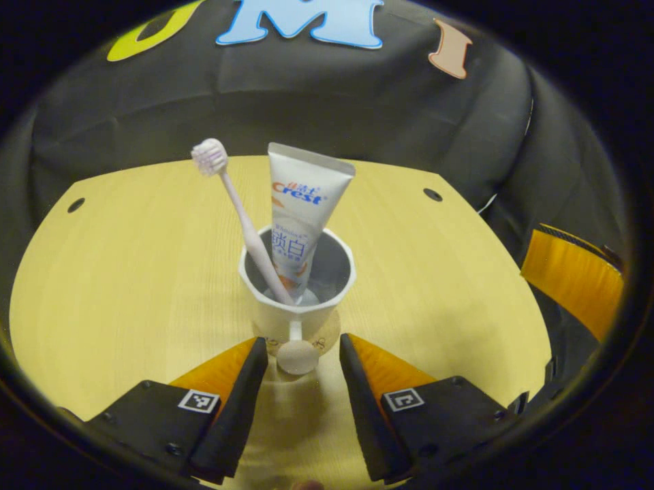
What depth would a depth sensor at the camera report for the desk at <133, 272>? Tell me briefly.

Somewhere near 8.8 in.

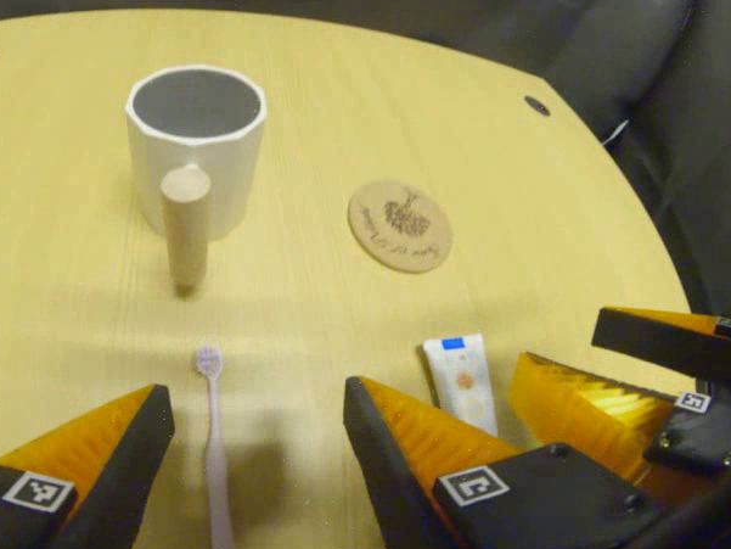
What depth would a depth sensor at the camera report for the toothbrush at <217, 464>? Tell me briefly.

Somewhere near 7.5 in.

